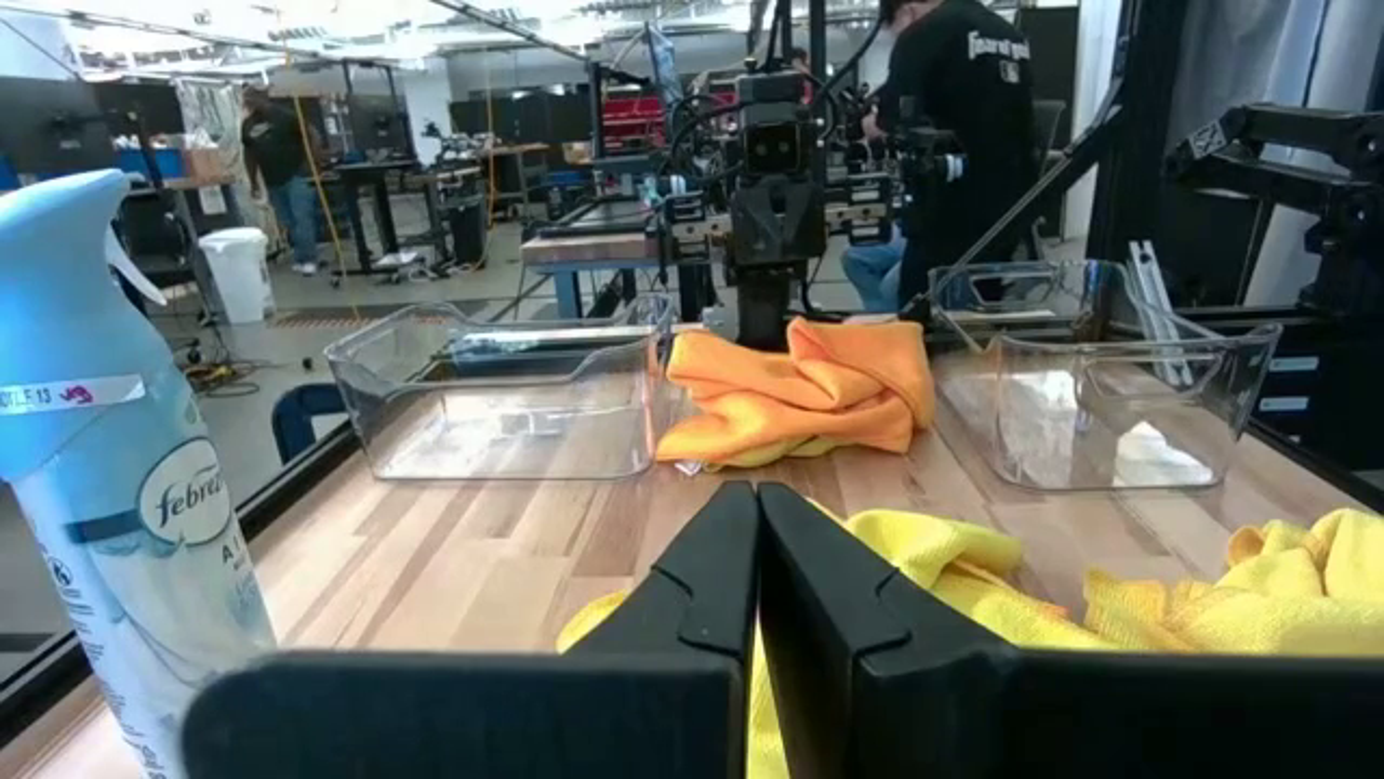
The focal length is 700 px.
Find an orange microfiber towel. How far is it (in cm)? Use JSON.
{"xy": [814, 399], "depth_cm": 52.6}
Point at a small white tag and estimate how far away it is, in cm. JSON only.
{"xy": [113, 388], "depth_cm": 23.6}
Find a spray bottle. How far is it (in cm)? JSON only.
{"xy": [109, 453], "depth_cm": 23.7}
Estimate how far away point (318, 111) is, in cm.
407.2
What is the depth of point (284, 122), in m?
4.009
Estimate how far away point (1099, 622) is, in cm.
32.0
